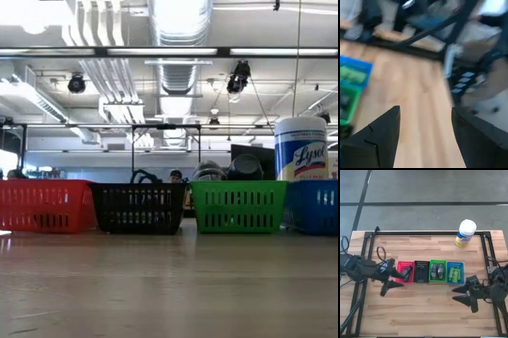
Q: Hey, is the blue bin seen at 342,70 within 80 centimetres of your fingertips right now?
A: Yep
